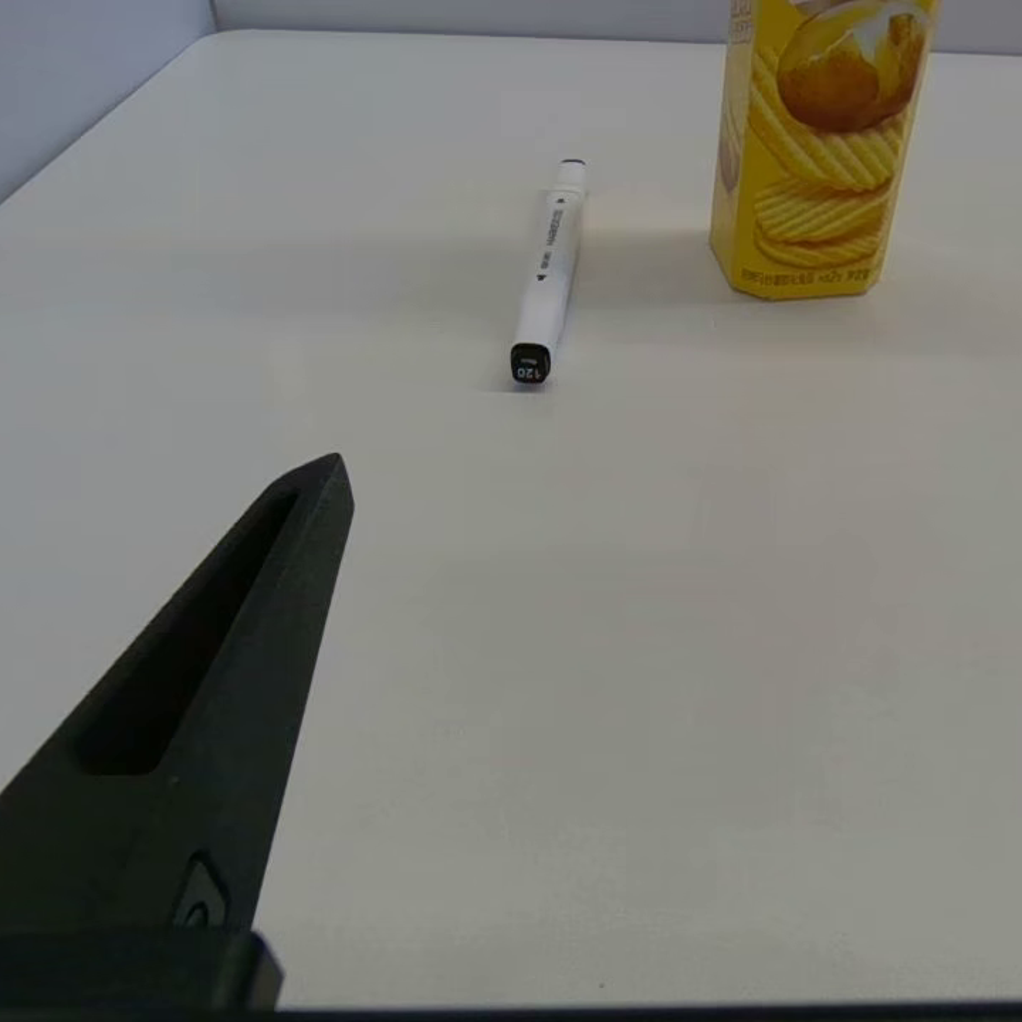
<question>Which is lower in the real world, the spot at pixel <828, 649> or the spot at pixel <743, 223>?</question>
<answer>the spot at pixel <828, 649></answer>
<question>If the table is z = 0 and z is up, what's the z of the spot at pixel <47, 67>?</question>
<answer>~1.3 in</answer>
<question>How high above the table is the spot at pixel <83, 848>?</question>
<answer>~4.5 in</answer>
